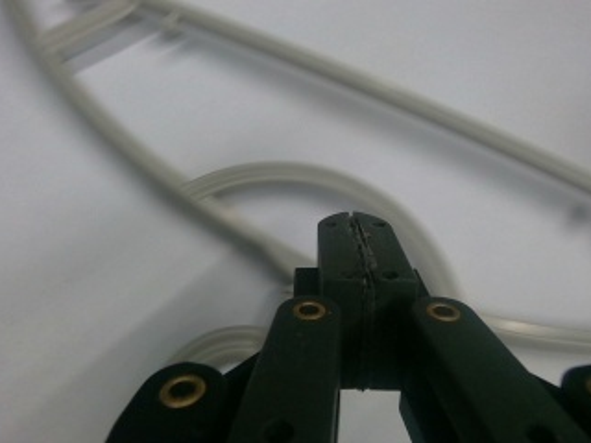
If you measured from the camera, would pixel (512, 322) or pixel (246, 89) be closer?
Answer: pixel (512, 322)
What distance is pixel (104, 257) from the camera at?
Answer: 0.164 m
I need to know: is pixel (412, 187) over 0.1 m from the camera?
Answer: yep
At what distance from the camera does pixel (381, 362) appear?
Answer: 0.075 m
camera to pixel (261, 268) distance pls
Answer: 0.167 m
